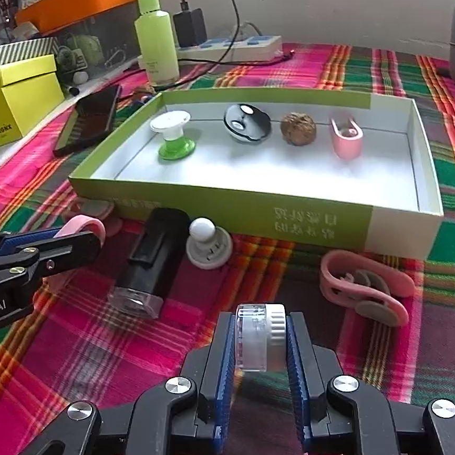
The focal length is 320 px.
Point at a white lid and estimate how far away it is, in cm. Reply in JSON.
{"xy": [260, 336], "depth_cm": 10.9}
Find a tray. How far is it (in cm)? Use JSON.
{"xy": [259, 210], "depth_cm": 17.4}
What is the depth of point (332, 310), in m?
0.15
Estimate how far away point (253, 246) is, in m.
0.19
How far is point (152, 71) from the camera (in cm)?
39.6
